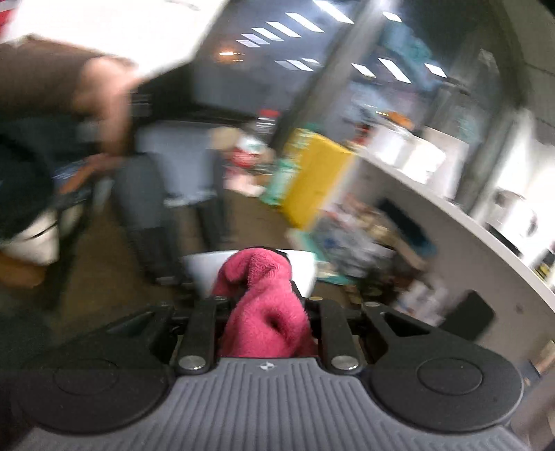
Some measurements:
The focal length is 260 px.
distance from camera to the spot at x=168, y=234:
6.5 inches.
the spot at x=408, y=107 depth value:
49.5 inches.
the spot at x=309, y=250 camera distance:
19.9 inches.
